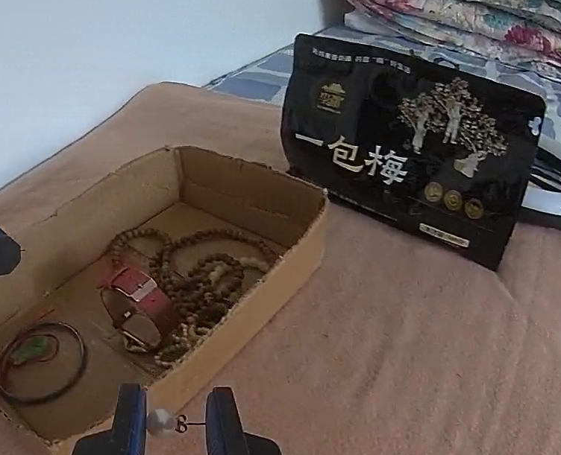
By how much does the camera's distance to the point at (279, 181) exceed its distance to the green charm at (40, 352)? Answer in a sentence. -> Seen from the camera, the point at (279, 181) lies further off than the green charm at (40, 352) by about 8.5 cm.
From where the camera is, is the point at (318, 394) the more distant one compared to the point at (435, 196)? Yes or no? -> No
Would you say the red watch at (143, 300) sits under 54 cm away from the camera? Yes or no? -> Yes
